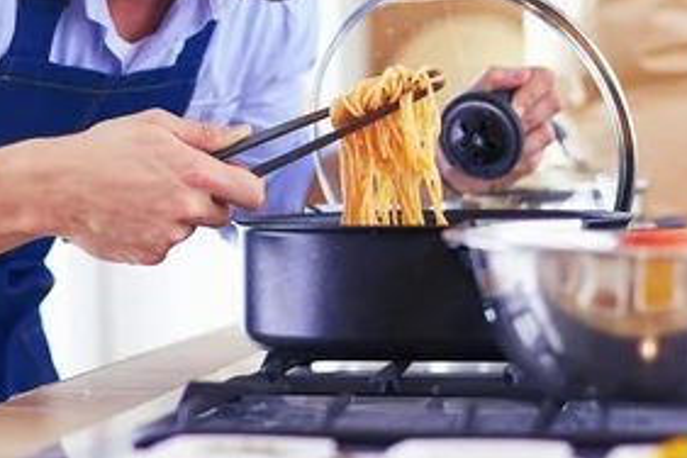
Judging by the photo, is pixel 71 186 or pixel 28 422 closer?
pixel 28 422

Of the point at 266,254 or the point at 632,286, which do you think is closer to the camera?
the point at 632,286

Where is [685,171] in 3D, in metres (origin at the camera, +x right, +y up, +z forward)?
(0.46, 0.08, 2.44)

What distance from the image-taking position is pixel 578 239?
111cm

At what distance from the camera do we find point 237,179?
4.51ft

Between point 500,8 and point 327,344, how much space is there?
591mm

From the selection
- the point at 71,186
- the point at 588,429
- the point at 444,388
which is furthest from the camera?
the point at 71,186

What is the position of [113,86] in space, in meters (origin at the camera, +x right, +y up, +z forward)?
(-0.25, 0.16, 1.98)

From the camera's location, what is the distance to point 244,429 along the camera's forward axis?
1.05 m

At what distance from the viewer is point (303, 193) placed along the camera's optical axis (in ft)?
7.26

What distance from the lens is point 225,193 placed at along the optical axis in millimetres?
1376

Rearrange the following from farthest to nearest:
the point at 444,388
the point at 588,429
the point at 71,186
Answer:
the point at 71,186 > the point at 444,388 > the point at 588,429

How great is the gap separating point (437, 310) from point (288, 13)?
112 cm

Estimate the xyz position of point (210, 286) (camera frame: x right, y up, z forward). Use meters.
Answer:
(-0.30, -0.13, 4.03)

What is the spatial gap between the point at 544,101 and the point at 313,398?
27.1 inches

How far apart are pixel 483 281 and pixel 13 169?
0.49 meters

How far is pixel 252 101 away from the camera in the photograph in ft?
7.61

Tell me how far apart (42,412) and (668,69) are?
144cm

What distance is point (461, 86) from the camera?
1.80m

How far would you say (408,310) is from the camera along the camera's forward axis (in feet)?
4.07

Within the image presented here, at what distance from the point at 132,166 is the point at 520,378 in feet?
1.19

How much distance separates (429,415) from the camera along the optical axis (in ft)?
3.58

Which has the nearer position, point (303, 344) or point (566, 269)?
point (566, 269)
